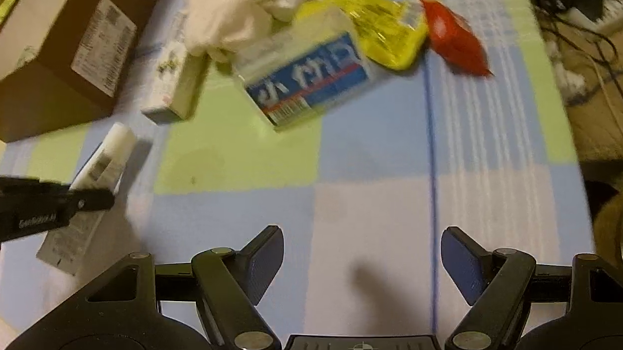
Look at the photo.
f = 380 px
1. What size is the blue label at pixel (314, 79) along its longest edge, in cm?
7.6 cm.
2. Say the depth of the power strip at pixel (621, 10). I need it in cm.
57.8 cm.
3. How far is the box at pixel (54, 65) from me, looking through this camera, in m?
0.262 m.
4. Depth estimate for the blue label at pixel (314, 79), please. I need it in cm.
24.5 cm.
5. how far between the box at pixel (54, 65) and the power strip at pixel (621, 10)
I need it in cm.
89.3 cm.
